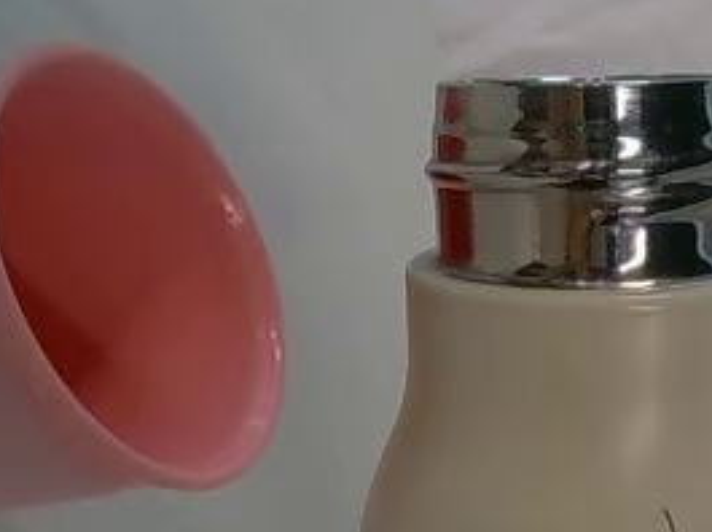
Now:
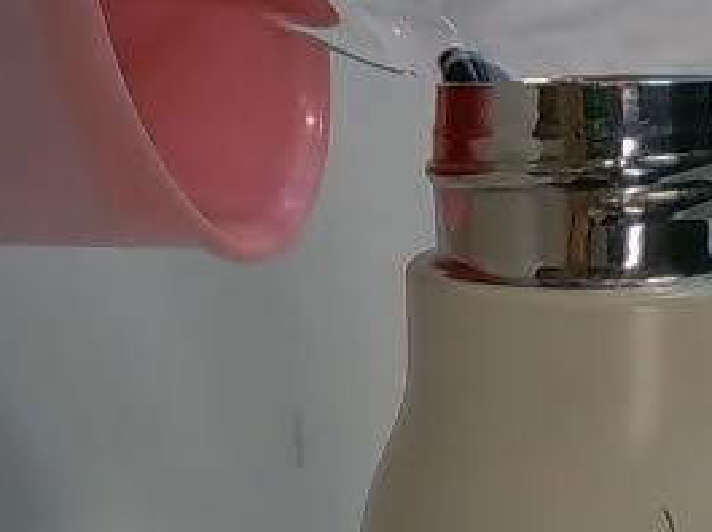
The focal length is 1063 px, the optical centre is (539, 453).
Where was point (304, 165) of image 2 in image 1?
[265, 385]
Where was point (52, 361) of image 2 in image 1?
out of view
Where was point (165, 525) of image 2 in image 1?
out of view
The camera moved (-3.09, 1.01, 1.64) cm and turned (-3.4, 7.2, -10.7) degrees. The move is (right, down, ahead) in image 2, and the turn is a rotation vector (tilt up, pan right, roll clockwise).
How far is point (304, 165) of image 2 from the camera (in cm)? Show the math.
In image 1: (265, 385)
Lens distortion: small
Without the rotation = (265, 385) rotated by (3.4, -7.2, 10.7) degrees = (140, 252)
Disparity in x = 140 - 304 = -164 px
Pixels from centre = 140 - 539 = -399 px
Depth = (focal length * move right - pixels from centre * move ahead) / disparity = (1063 * (-3.09) - (-399) * 1.64) / (-164) = (-3284.67 - (-654.36)) / (-164) = -2630.31 / (-164) = 16.0 cm
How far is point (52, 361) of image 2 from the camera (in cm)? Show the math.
In image 1: out of view, so can't triangulate
Depth by eye: about 23.0 cm
